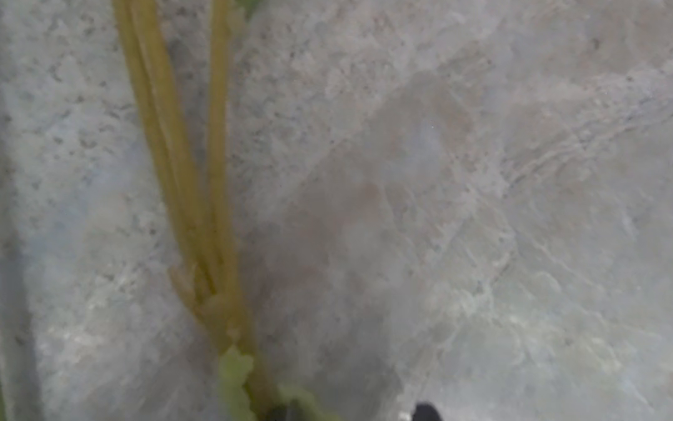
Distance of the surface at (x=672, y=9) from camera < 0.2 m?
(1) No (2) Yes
2

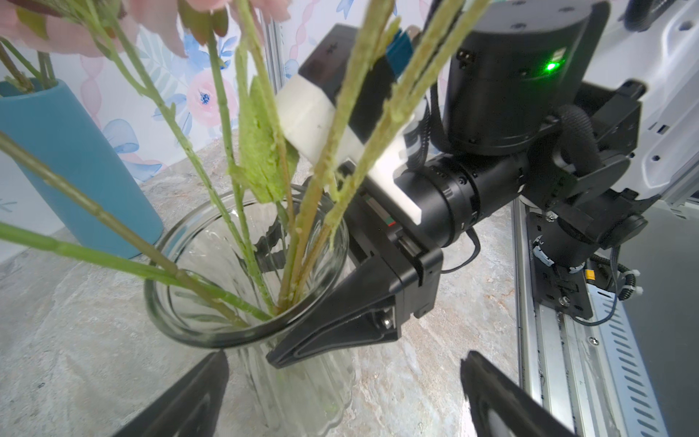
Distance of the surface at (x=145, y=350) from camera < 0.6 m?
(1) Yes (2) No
1

